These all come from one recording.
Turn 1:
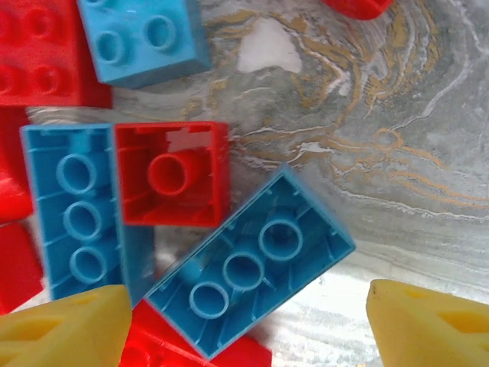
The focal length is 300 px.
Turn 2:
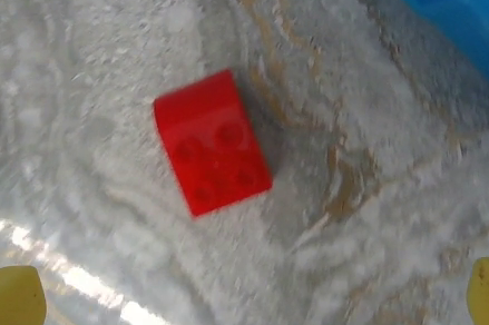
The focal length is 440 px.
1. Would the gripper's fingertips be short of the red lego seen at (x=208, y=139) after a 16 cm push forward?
nope
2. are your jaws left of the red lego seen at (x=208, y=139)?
nope
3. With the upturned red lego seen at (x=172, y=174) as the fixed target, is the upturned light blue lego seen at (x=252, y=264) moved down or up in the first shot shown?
up
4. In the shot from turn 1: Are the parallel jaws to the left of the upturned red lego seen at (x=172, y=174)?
nope
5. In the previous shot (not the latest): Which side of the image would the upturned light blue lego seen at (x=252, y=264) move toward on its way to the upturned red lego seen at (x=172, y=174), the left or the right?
left
